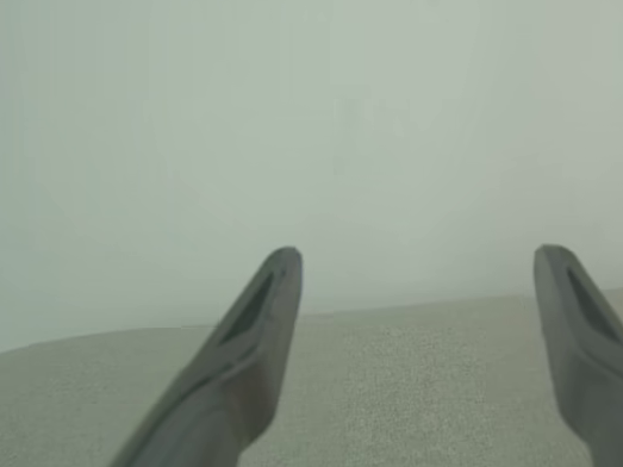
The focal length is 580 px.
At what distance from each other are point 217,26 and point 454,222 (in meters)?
0.299

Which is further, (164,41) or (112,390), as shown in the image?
(164,41)

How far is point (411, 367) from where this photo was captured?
37.8 cm

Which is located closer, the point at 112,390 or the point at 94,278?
the point at 112,390

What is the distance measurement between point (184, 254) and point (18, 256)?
16.6cm

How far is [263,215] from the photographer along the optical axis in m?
0.610

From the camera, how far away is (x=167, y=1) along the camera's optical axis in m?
0.550

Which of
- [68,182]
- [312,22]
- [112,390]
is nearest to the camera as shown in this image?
[112,390]

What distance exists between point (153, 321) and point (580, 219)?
0.477m

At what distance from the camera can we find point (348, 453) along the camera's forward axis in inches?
12.35

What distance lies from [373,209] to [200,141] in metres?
0.182

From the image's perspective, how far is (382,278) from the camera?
2.062 feet

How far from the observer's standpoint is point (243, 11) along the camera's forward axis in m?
0.547

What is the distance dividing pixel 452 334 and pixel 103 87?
0.397 meters

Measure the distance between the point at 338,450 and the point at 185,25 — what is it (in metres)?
0.411

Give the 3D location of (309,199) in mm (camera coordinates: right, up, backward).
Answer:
(-1, 35, -603)

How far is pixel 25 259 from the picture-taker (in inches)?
25.23

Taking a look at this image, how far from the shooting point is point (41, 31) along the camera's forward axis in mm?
565

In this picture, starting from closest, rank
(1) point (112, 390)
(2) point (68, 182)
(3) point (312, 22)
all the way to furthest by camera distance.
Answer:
1. (1) point (112, 390)
2. (3) point (312, 22)
3. (2) point (68, 182)

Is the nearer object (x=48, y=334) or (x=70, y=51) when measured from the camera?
(x=70, y=51)

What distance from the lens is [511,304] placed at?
1.446ft

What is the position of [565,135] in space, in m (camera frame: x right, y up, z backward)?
(0.260, 0.102, -0.565)

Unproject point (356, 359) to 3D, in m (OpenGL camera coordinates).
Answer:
(0.031, -0.086, -0.397)
